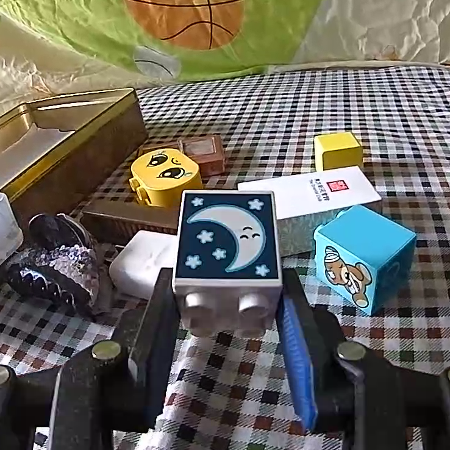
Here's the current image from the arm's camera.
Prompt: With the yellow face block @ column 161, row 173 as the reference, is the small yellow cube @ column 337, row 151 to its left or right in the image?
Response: right

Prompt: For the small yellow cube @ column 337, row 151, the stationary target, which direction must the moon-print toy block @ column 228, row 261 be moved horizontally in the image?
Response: right

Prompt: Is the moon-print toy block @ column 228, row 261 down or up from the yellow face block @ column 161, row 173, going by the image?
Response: down

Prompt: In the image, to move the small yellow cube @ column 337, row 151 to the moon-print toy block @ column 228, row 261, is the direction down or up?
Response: down

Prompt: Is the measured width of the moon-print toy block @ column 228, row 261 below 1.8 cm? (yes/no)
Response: no

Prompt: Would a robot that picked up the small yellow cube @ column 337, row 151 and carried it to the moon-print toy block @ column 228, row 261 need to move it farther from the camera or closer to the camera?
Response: closer

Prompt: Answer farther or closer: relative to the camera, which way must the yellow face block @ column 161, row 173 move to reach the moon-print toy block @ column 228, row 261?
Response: closer

